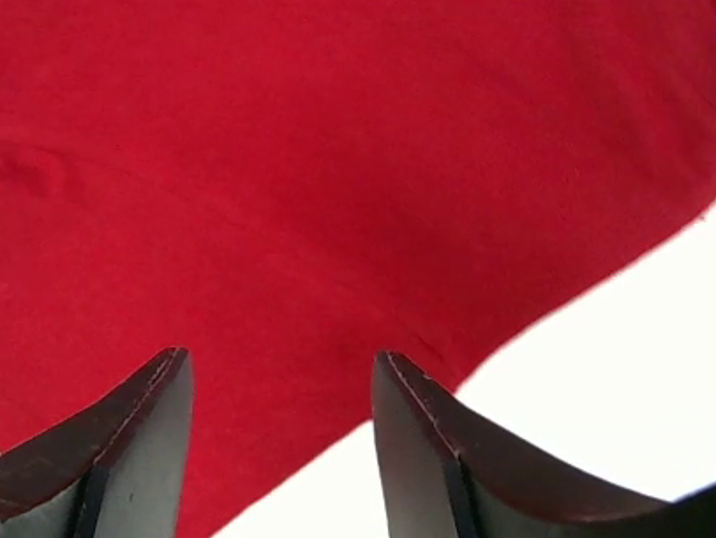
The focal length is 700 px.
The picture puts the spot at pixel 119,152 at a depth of 24 cm.
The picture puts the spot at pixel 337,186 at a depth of 26 cm.
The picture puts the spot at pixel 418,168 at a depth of 26 cm.
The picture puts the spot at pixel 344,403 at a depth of 29 cm.
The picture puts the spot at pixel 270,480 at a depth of 29 cm.
